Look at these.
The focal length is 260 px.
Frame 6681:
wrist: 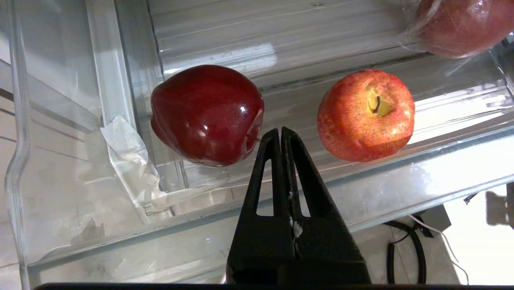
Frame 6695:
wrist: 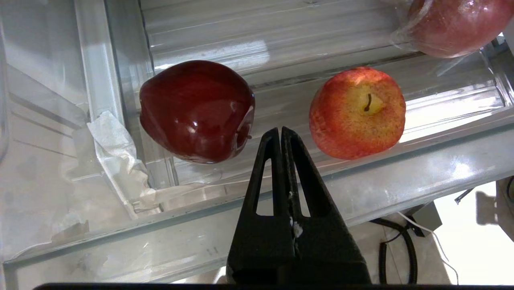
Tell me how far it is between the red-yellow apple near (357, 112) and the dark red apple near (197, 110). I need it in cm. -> approx. 11.4 centimeters
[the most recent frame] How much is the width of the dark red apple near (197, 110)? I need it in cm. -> approx. 8.5 centimeters
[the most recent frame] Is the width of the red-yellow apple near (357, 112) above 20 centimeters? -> no
